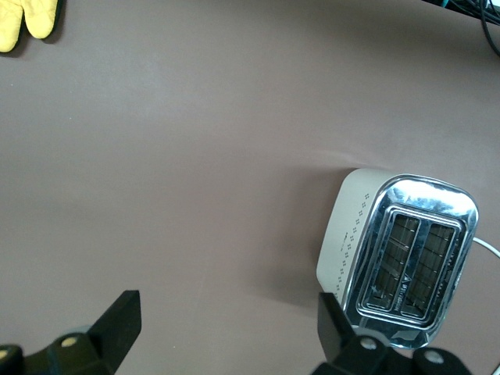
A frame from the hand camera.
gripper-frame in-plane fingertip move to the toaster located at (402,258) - Right: 23 centimeters, down: 7 centimeters.
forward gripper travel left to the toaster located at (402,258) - 25 centimeters.
